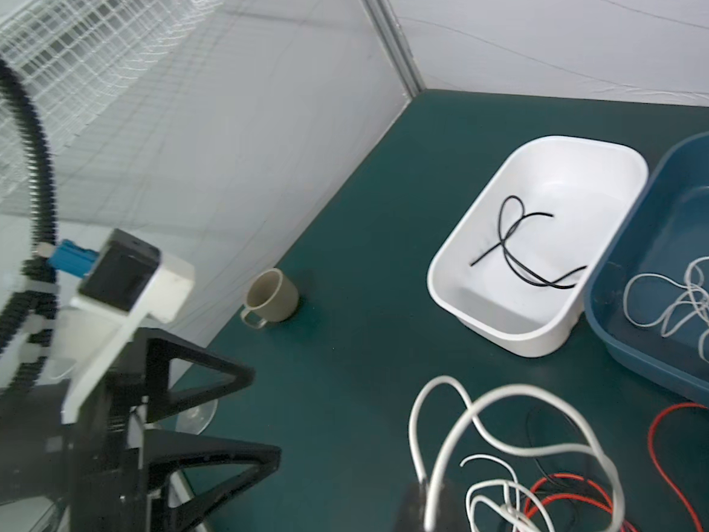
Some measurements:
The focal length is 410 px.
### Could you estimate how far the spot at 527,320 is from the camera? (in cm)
~41.7 cm

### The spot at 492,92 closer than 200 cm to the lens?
yes

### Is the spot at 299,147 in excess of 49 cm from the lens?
yes

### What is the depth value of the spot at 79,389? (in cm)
~24.7 cm

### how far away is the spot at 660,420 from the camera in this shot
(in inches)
~11.8 in

